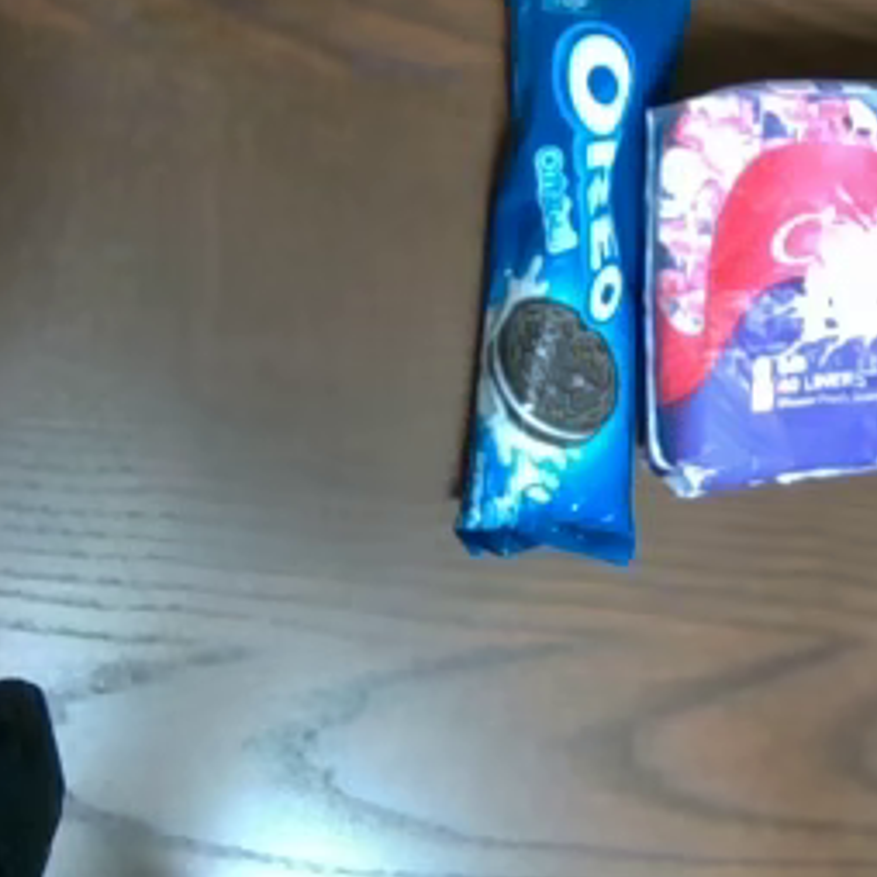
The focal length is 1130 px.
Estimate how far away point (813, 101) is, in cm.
33.7
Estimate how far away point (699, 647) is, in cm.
40.3
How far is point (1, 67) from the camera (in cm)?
31.1
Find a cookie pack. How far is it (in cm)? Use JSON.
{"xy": [571, 233], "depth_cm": 33.7}
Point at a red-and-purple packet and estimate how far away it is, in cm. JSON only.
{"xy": [840, 281], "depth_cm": 33.7}
